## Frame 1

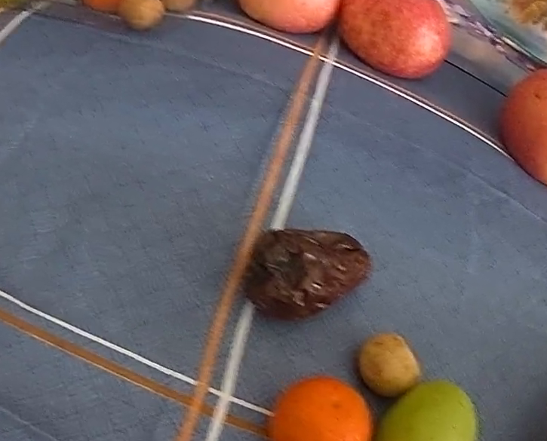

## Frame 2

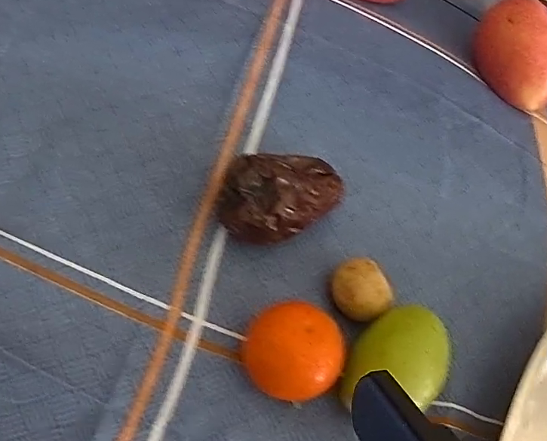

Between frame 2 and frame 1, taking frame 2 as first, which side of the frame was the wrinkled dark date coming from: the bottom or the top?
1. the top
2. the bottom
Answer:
1. the top
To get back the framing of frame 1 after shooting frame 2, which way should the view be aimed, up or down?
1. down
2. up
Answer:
2. up
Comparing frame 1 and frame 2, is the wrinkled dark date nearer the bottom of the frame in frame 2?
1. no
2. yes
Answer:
1. no
